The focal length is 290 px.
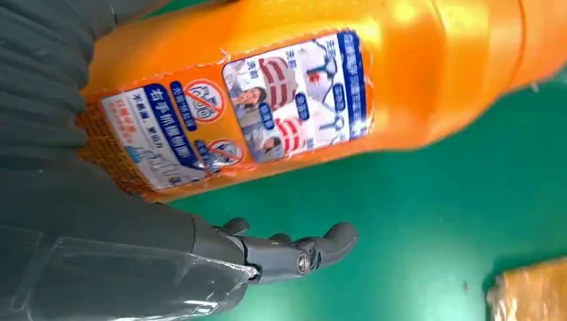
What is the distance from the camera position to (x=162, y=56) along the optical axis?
0.347 feet

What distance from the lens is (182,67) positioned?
0.105 metres

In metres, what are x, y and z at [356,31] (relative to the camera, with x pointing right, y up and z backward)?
(0.027, 0.049, -0.107)

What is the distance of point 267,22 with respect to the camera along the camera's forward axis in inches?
4.17

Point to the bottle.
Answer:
[321, 93]

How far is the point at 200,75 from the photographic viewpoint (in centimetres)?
10.5

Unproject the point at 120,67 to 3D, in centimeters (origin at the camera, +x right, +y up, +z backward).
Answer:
(-6.1, 3.5, -10.6)

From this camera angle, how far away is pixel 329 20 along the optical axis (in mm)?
106

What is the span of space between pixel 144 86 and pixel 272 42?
0.050 metres

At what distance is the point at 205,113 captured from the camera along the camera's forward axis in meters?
0.112

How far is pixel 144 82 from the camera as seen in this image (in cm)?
10.6

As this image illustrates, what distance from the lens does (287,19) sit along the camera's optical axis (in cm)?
10.6
